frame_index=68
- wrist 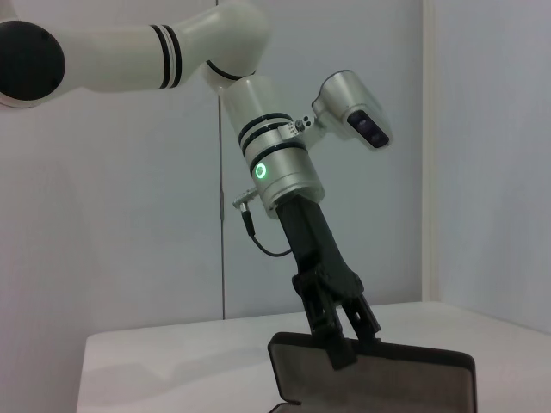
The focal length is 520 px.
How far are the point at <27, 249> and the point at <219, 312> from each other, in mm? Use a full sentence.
A straight line from the point at <27, 249> to the point at <219, 312> would be 290 mm long.
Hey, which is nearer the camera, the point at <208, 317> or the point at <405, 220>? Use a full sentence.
Looking at the point at <208, 317> and the point at <405, 220>, the camera sits closer to the point at <208, 317>.
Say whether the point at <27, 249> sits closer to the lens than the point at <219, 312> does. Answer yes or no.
yes
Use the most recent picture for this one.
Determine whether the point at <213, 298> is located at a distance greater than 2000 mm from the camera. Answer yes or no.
no
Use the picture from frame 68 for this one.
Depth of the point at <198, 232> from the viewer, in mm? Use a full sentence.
The point at <198, 232> appears at a camera distance of 800 mm.
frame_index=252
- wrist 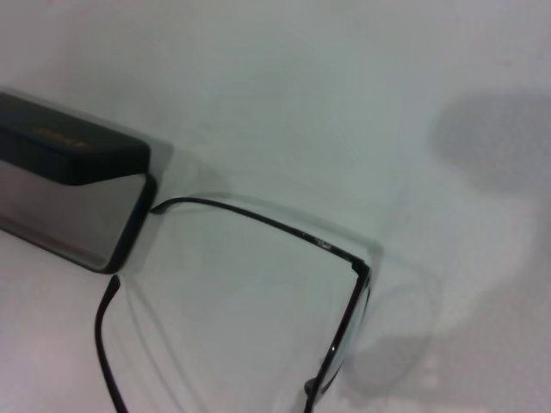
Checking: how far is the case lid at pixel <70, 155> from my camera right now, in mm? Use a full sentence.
In this image, the depth of the case lid at pixel <70, 155> is roughly 258 mm.
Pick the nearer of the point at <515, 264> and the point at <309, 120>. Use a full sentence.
Between the point at <515, 264> and the point at <309, 120>, the one closer to the camera is the point at <515, 264>.
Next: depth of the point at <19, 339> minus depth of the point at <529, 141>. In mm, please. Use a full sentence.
Relative to the point at <529, 141>, the point at <19, 339> is further back by 44 mm.
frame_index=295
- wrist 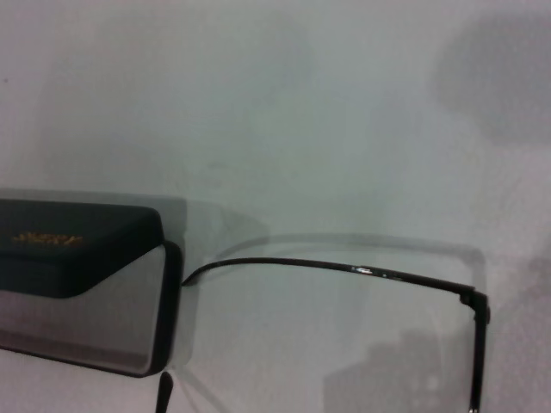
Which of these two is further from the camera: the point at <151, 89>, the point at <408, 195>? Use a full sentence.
Between the point at <151, 89> and the point at <408, 195>, the object deeper in the scene is the point at <151, 89>.
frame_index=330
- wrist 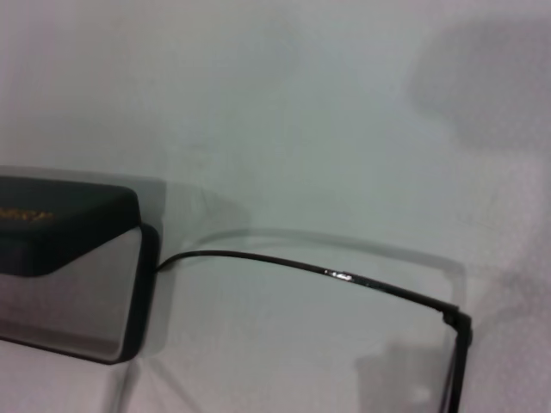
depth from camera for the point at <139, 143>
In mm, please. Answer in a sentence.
The distance between the camera and the point at <139, 143> comes out to 276 mm.
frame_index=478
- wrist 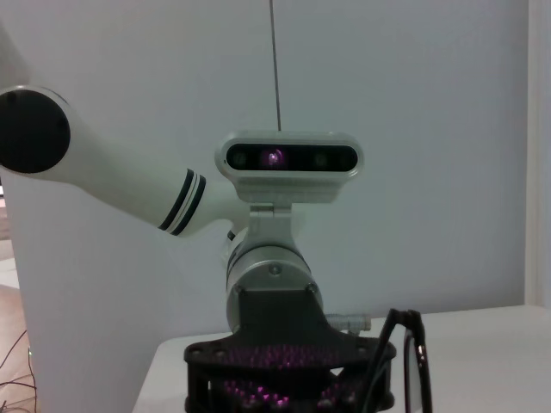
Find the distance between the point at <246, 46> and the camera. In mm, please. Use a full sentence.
Relative to the camera, the point at <246, 46> sits at a depth of 706 mm.
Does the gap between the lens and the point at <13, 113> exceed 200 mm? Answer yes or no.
yes
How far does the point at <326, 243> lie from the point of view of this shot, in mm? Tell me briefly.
The point at <326, 243> is at a depth of 791 mm.
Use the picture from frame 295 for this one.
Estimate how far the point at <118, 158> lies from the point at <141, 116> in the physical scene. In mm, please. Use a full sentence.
Measured in 3D, the distance from the point at <141, 116> to the point at <118, 158> is 28 mm.
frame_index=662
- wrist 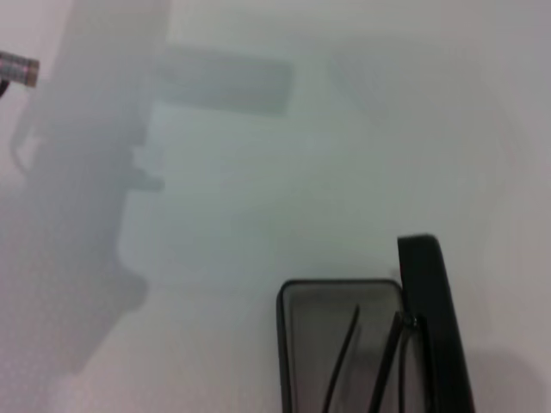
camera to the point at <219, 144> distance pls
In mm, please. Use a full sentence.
By my estimate, the point at <219, 144> is 325 mm from the camera.
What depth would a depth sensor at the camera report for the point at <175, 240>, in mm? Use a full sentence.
The point at <175, 240> appears at a camera distance of 293 mm.
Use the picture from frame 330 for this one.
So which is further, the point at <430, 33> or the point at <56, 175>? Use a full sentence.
Of the point at <430, 33> and the point at <56, 175>, the one with the larger depth is the point at <56, 175>.
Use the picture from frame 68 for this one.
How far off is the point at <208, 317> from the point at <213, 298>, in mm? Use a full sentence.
The Euclidean distance from the point at <213, 298> to the point at <208, 317> measures 30 mm.
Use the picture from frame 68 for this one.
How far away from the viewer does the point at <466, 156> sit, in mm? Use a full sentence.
In camera coordinates, the point at <466, 156> has a depth of 852 mm.
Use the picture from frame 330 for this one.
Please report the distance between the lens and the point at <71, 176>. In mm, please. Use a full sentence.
The point at <71, 176> appears at a camera distance of 285 mm.
